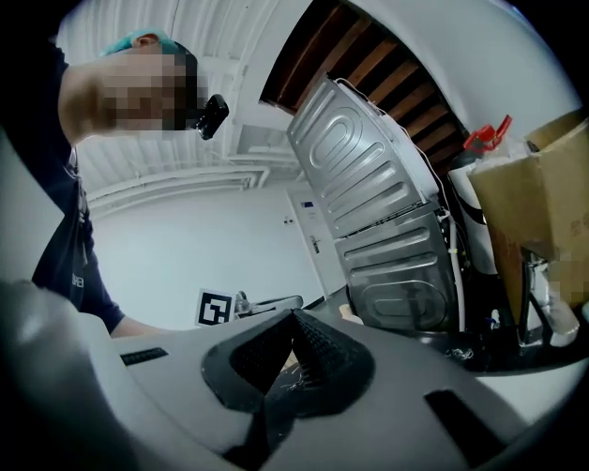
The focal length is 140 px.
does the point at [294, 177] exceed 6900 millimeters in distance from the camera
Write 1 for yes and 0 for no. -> 0
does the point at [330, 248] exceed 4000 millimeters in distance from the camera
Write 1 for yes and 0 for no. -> 0
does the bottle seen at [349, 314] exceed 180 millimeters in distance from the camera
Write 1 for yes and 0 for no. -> 1
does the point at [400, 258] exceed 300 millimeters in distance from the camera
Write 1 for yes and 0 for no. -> 1
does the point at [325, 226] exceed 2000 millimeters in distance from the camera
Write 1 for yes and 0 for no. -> 1
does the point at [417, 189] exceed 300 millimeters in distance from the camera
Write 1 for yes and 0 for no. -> 1
